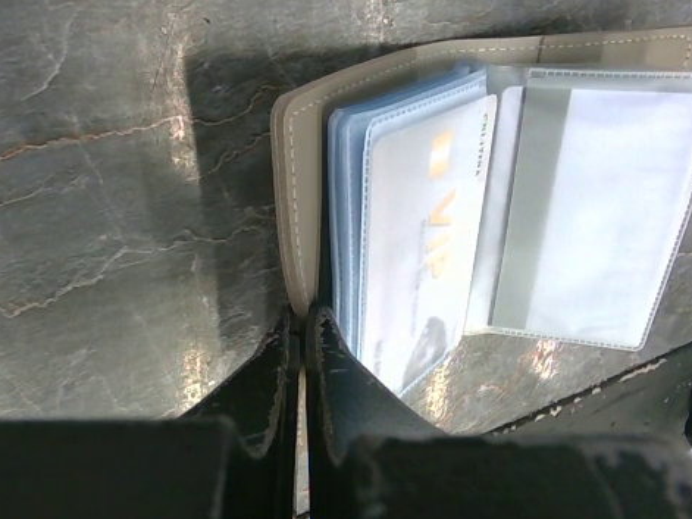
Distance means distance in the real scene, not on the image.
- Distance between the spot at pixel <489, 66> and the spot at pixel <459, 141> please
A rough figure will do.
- 1 inch
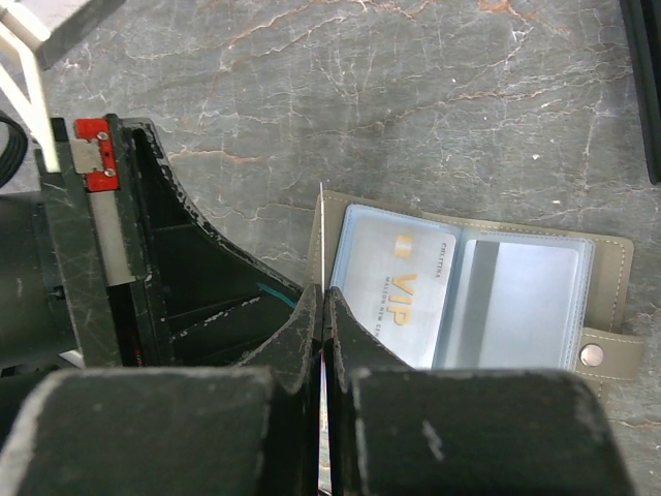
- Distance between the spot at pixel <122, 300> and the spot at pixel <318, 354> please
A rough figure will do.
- 3 inches
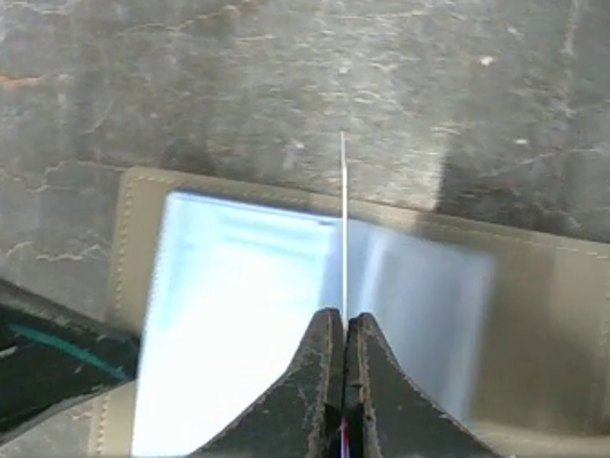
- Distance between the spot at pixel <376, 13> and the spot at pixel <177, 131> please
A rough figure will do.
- 3 inches
